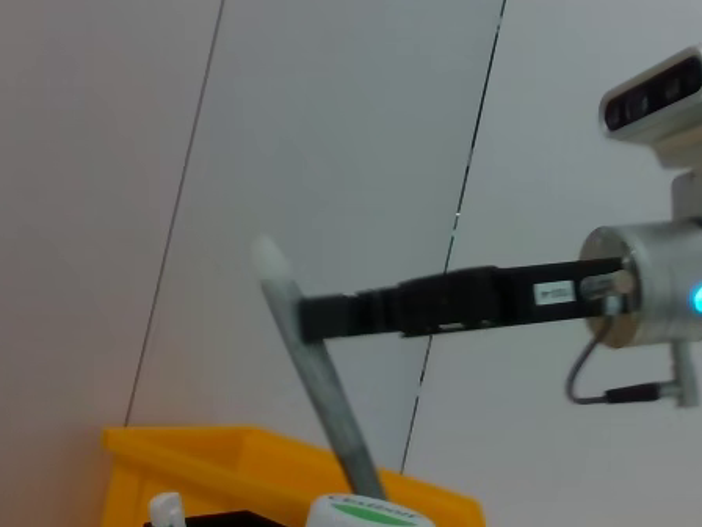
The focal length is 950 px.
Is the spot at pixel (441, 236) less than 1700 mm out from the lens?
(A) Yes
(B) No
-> (A)
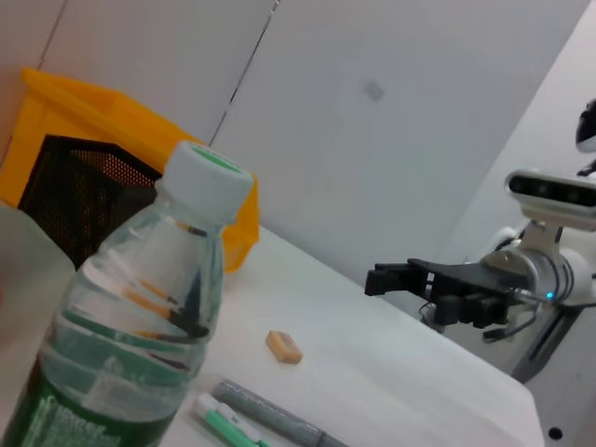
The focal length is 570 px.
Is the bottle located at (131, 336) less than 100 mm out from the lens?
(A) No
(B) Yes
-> (A)
